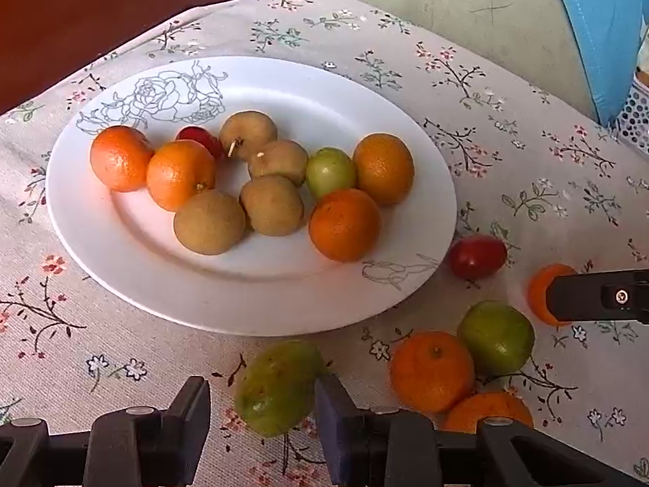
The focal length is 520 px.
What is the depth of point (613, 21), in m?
0.29
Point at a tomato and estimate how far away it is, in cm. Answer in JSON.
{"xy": [475, 257], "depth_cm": 22.7}
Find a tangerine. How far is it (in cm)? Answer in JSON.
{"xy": [122, 153], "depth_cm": 22.3}
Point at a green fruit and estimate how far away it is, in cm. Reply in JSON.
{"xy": [273, 396], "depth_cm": 16.7}
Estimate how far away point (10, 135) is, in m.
0.26
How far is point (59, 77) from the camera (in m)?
0.31
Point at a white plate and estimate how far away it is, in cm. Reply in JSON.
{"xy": [273, 286], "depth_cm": 21.2}
